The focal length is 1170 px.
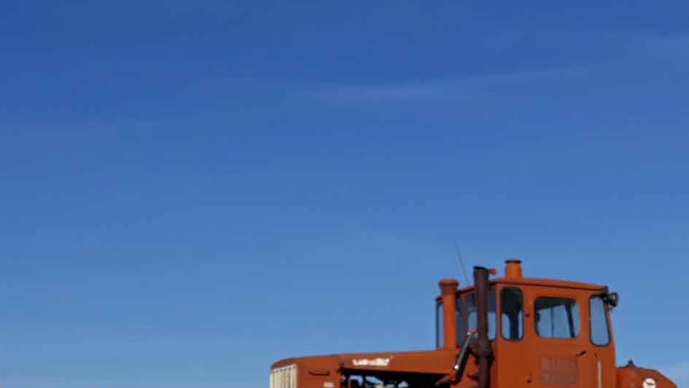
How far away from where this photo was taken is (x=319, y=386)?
45.5ft

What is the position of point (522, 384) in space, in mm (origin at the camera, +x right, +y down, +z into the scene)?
(2099, 2263, 14191)

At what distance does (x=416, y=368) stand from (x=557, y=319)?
184 cm

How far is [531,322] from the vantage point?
1439 cm

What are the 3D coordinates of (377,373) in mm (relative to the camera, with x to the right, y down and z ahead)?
(385, 2155, 14232)

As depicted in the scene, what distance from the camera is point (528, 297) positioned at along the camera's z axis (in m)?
14.5

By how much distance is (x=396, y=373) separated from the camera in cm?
1436

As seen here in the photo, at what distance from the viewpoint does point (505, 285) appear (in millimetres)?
14377

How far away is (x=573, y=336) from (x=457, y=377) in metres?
1.53

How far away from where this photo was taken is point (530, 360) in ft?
46.9

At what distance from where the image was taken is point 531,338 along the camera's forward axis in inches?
565

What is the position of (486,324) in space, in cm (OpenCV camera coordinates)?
(166, 154, 1410)

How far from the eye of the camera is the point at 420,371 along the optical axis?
14371mm

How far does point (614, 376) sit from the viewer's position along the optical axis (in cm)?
1464
